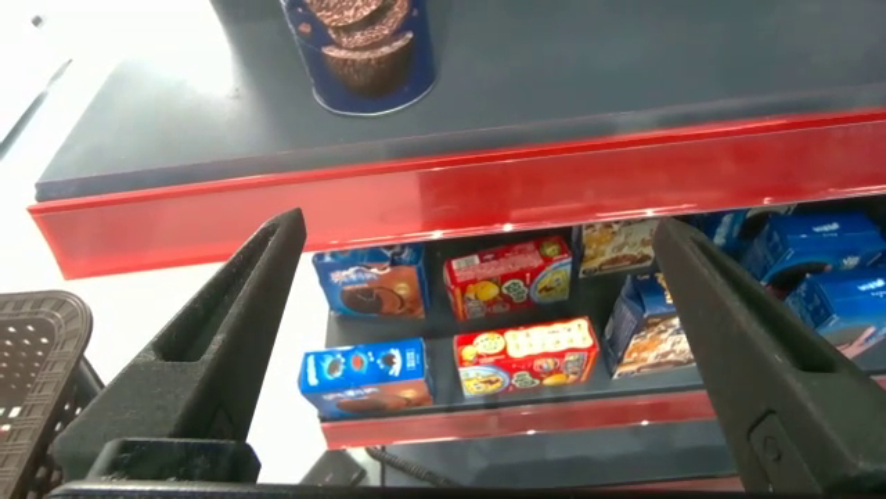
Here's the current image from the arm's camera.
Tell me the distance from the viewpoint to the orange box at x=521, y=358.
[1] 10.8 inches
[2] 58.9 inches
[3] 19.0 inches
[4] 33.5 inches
[3] 19.0 inches
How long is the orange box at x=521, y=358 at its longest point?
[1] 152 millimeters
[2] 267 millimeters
[1] 152 millimeters
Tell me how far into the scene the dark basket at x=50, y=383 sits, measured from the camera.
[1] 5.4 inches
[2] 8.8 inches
[2] 8.8 inches
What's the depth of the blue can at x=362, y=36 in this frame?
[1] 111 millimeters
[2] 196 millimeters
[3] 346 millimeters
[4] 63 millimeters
[2] 196 millimeters
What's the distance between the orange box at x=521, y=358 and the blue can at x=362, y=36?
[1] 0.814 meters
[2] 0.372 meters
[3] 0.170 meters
[2] 0.372 meters
